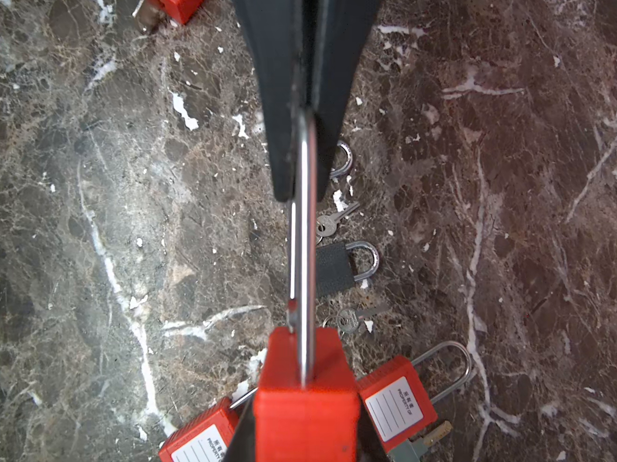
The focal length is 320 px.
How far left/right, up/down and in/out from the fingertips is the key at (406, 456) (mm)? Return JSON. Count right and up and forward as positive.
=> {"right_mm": 75, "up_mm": -145, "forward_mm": 66}
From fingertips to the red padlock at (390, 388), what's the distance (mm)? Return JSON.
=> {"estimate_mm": 137}
